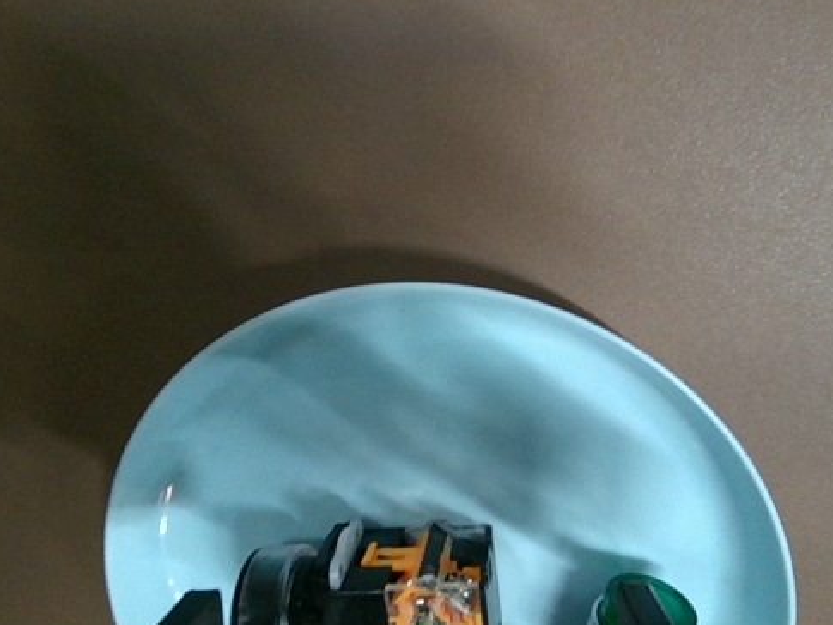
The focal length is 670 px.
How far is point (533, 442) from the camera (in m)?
0.174
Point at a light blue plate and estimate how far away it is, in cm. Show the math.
Position in the image: (385, 402)
Endpoints: (107, 518), (777, 518)
Span in the image = 777 - 107 = 670 px
Actual span ≈ 17.3 cm
Distance from the camera = focal length · actual span / span in the image = 670 · 17.3 / 670 = 17.3 cm
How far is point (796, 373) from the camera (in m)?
0.164
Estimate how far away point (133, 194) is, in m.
0.171
